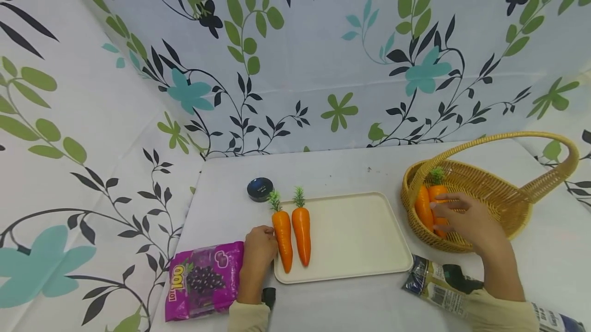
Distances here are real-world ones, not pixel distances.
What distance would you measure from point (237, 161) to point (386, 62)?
52.4 centimetres

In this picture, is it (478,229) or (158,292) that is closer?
(478,229)

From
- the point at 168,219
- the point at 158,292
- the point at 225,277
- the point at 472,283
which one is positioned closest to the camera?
the point at 472,283

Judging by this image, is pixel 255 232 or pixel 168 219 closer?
pixel 255 232

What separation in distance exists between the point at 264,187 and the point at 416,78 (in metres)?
0.493

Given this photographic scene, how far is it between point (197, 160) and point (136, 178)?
0.829 feet

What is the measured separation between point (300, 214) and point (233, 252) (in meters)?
0.178

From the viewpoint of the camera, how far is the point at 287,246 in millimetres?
505

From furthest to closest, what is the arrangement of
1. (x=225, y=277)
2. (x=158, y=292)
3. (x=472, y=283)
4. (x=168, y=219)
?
(x=168, y=219), (x=158, y=292), (x=225, y=277), (x=472, y=283)

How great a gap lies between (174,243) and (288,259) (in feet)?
0.959

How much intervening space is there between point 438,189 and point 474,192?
0.374ft

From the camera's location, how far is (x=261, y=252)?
421 millimetres

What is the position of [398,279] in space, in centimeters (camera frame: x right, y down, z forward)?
(20.7, 26.3, 46.3)

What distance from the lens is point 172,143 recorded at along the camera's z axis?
0.568 meters

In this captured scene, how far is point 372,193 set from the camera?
23.80 inches

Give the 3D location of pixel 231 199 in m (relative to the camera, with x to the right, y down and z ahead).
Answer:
(-0.191, 0.106, 0.625)

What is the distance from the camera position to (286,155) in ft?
2.409

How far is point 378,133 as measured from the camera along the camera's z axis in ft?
2.255

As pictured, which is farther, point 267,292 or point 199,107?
point 199,107

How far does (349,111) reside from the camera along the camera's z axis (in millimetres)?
611

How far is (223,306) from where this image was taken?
0.410m

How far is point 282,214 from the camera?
547 millimetres

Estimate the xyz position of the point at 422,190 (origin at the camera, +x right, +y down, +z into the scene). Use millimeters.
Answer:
(307, 69, 557)
